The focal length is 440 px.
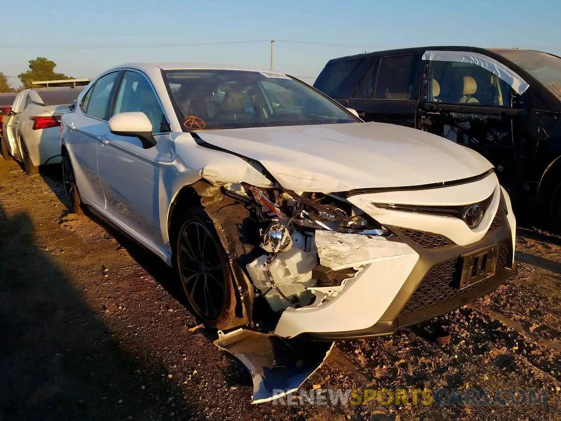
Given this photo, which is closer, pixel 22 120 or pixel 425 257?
pixel 425 257

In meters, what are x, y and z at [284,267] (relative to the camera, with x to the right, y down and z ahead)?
(0.02, 0.28, 2.16)

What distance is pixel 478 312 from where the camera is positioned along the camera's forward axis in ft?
9.69

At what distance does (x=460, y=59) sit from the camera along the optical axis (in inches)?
193

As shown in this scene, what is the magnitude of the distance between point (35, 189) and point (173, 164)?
5.25 metres

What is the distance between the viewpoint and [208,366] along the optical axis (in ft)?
8.16

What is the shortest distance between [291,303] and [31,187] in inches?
249

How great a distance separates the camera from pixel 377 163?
91.8 inches

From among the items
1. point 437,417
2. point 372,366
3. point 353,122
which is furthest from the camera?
point 353,122

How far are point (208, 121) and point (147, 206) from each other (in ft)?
2.46

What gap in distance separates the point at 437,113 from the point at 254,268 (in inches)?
142

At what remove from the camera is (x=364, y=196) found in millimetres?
2121

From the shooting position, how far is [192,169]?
254 centimetres

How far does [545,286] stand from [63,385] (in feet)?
10.8

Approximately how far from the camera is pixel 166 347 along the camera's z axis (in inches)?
105

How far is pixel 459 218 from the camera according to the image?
7.47 feet

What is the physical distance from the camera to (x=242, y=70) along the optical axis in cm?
378

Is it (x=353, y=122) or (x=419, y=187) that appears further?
(x=353, y=122)

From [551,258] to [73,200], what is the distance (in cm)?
492

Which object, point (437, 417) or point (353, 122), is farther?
point (353, 122)

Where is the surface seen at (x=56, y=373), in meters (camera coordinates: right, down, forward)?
(-1.24, 0.90, 2.44)

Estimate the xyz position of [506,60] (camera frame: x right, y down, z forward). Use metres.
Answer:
(2.31, -1.53, 4.51)

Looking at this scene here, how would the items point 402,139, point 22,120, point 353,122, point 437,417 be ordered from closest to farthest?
point 437,417, point 402,139, point 353,122, point 22,120
